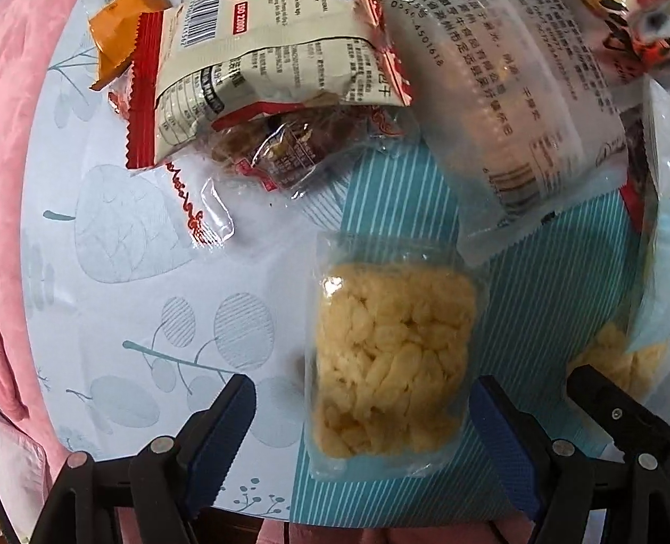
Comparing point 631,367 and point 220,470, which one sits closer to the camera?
point 220,470

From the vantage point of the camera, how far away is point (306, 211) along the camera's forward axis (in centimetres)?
12.9

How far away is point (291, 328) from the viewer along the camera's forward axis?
0.139 meters

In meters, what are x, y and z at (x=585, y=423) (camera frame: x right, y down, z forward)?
(0.155, 0.093, 0.144)

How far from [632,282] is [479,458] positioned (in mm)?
139

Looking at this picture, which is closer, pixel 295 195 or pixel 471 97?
pixel 471 97

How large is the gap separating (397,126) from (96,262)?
0.154 meters

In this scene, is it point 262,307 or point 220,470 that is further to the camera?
point 262,307

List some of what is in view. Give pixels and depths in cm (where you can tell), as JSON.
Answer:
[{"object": "white translucent packet", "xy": [510, 92], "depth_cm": 7.9}, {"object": "orange packet", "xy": [121, 34]}, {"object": "leaf-patterned tablecloth", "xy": [147, 274], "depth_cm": 13.5}]

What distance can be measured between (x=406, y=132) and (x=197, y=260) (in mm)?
100

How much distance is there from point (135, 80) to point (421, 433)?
6.47 inches

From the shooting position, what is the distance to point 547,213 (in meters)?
0.109

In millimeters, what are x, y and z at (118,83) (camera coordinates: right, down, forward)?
(-88, -77, 95)

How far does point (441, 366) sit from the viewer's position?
11.1 cm

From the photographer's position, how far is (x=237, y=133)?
9.4 centimetres

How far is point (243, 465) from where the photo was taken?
6.14 inches

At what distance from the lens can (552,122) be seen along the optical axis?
8.1 cm

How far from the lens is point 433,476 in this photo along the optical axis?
0.156 m
